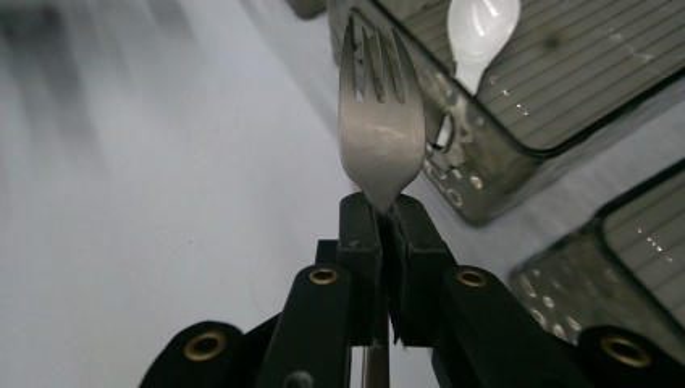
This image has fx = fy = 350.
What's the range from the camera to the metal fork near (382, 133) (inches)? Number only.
4
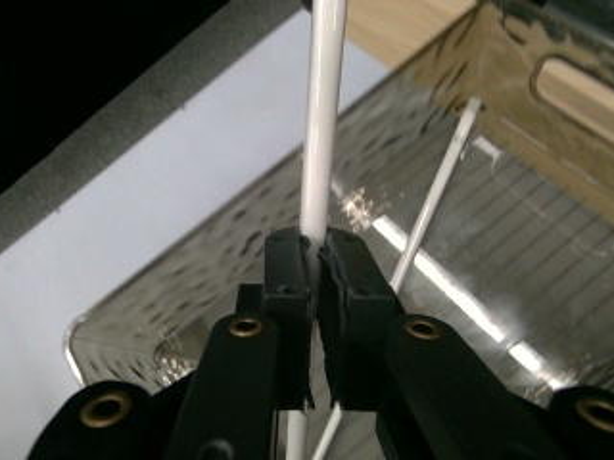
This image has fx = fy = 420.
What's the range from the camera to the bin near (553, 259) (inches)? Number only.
9
